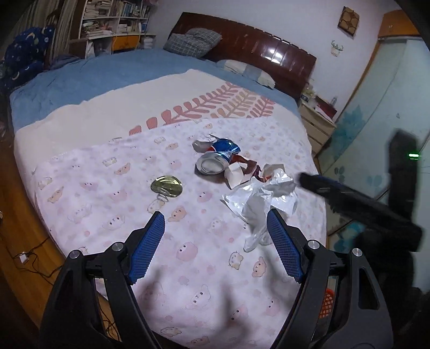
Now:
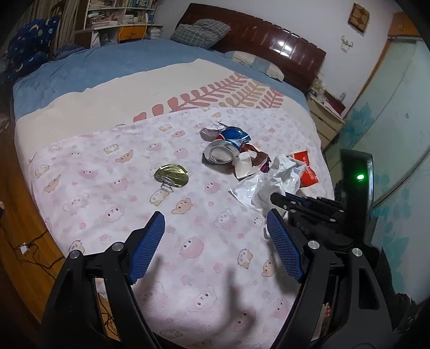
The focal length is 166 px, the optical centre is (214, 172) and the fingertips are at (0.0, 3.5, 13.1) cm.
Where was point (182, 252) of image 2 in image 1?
[178, 256]
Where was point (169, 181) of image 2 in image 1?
[164, 191]
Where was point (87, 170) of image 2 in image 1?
[88, 182]
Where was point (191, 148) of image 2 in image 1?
[184, 160]
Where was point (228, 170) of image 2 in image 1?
[219, 179]
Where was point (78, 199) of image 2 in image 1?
[81, 209]
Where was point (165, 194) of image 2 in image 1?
[161, 203]
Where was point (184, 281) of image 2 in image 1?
[181, 282]
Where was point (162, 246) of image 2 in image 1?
[160, 250]
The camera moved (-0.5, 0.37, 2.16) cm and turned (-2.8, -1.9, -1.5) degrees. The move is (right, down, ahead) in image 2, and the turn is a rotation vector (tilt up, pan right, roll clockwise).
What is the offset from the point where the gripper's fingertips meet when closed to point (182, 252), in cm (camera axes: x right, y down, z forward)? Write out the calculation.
Match in image 1: (178, 256)
Lens distortion: too large to triangulate
Estimated depth ~ 16.7 cm
Right of the camera ~ -3.6 cm
Down from the camera ~ 9.0 cm
From the fingertips = (right, down, depth) - fingertips = (-3.6, 9.0, 16.7) - (0.0, 3.5, 13.1) = (-3.6, 5.5, 3.6) cm
Is that point where the fingertips would close? no
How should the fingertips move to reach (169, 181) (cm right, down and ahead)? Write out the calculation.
Match in image 1: (164, 191)
Lens distortion: small
With the camera's turn undone = (164, 191) rotated by (2.8, 1.9, 1.5) degrees = (170, 181)
Parallax in x = 170 - 169 = 1 px, too small to triangulate
Estimated depth ~ 25.3 cm
Right of the camera = (x - centre x) * depth / focal length = (169 - 214) * 25.3 / 166 = -6.9 cm
Down from the camera = (y - centre y) * depth / focal length = (181 - 172) * 25.3 / 166 = 1.4 cm
From the fingertips = (right, down, depth) - fingertips = (-6.9, 1.4, 25.3) - (0.0, 3.5, 13.1) = (-6.9, -2.1, 12.2) cm
Is that point where the fingertips would close? no
